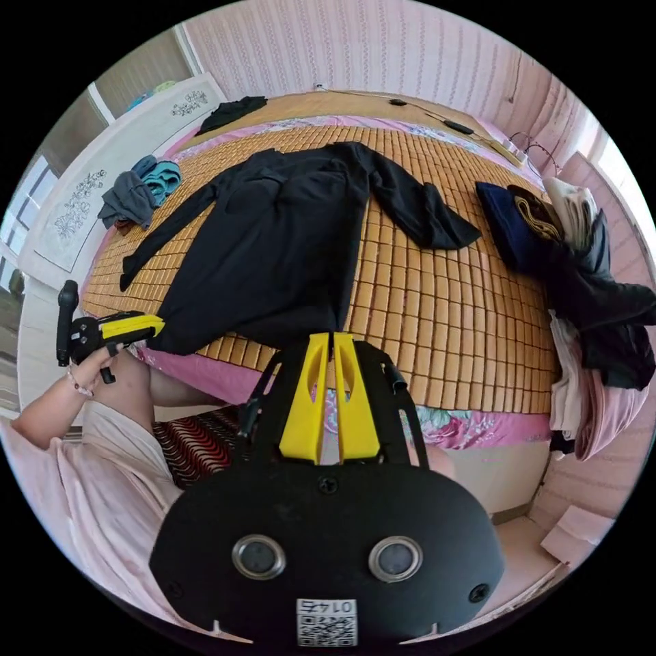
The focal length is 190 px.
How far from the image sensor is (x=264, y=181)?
1.121 ft

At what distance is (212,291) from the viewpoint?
29.5 cm

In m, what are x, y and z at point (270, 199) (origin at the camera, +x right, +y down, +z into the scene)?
(-0.122, -0.284, 0.333)

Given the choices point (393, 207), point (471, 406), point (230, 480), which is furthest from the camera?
point (393, 207)

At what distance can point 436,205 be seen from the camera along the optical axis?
0.973ft

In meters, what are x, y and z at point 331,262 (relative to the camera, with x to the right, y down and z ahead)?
(0.003, -0.111, 0.283)

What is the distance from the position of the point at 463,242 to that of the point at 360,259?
0.199m

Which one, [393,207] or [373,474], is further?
[393,207]

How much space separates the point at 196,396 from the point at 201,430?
0.915 ft

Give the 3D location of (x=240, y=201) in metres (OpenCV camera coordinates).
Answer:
(-0.194, -0.294, 0.336)

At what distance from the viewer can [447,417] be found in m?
0.229

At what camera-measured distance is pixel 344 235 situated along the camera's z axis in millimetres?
292

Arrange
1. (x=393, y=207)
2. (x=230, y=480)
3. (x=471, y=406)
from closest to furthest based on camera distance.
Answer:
1. (x=230, y=480)
2. (x=471, y=406)
3. (x=393, y=207)

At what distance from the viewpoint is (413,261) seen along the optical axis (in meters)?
0.280

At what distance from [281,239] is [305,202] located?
9.4 centimetres

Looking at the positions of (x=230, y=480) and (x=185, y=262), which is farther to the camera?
(x=185, y=262)

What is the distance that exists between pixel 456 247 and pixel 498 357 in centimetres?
20.0

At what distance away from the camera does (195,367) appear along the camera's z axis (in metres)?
0.285

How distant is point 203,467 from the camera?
274 mm

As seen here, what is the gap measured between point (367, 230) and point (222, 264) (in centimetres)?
26.6

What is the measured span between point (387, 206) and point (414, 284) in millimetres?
172

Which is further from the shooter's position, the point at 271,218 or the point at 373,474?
the point at 271,218

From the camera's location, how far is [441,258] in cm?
27.7
